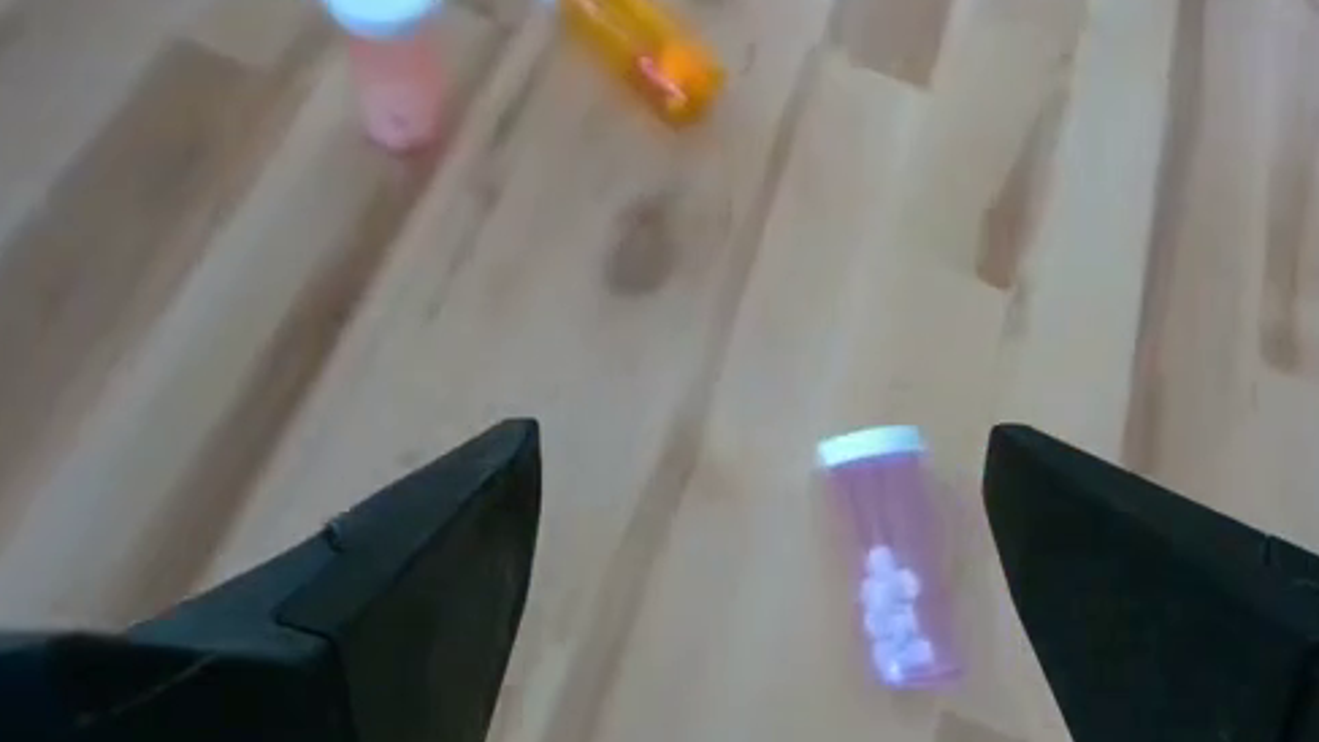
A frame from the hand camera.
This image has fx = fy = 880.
Can u tell how long the white-capped pink bottle @ (x=873, y=459) is Answer: 70 mm
How wide does the white-capped pink bottle @ (x=873, y=459) measure? Answer: 26 mm
How far is the white-capped pink bottle @ (x=873, y=459) from where the picture was taken? Answer: 254 mm
